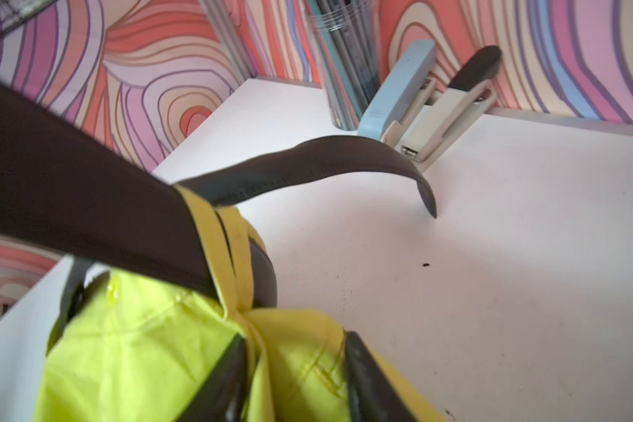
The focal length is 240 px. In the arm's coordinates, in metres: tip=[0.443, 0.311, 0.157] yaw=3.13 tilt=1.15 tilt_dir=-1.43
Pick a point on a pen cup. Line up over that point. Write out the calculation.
Pen cup: pixel (341, 22)
Where the gripper would land: (300, 345)
Gap right in the picture: about 0.050 m
Gap up in the picture: about 0.301 m
Picture right, in the arm's axes = (cos(yaw), sin(yaw)) = (cos(3.13), sin(3.13)) = (-1.000, 0.012)
Picture up, in the arm's axes = (-sin(yaw), cos(yaw)) = (-0.012, -1.000)
Move = gap right * picture right + gap up * picture up = 0.050 * (-1.000, 0.012) + 0.301 * (-0.012, -1.000) = (-0.054, -0.300) m
Target = tip + move = (0.443, 0.311) + (-0.054, -0.300) = (0.389, 0.011) m
Distance to move = sqrt((-0.054)^2 + (-0.300)^2) = 0.305 m
Lined up before moving (within 0.02 m)? 0.305 >= 0.02, so no
